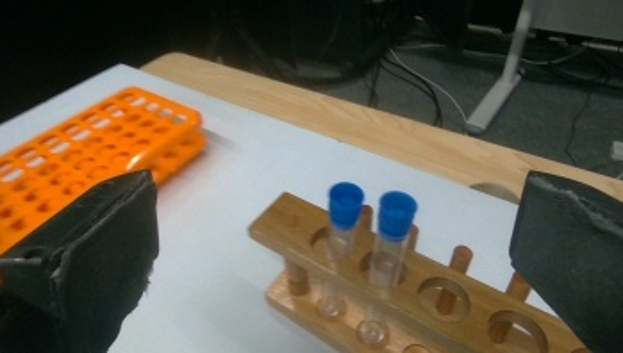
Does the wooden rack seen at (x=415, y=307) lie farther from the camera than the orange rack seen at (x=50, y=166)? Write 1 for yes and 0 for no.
0
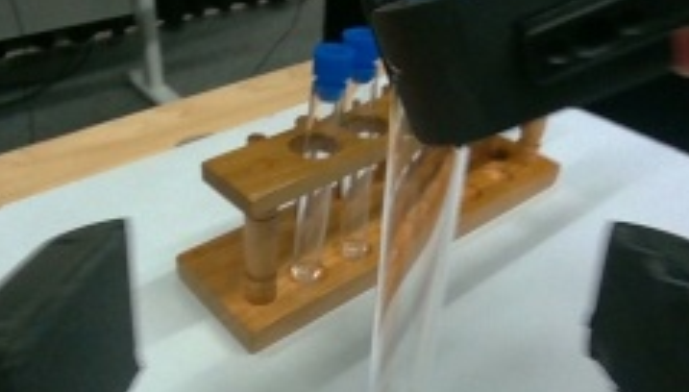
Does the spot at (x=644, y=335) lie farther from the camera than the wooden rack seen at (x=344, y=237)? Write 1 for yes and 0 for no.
0
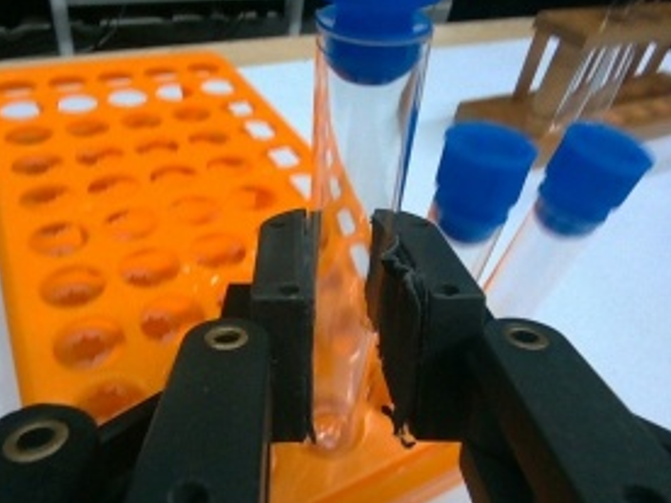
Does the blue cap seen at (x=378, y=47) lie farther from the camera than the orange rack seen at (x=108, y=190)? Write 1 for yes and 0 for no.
0
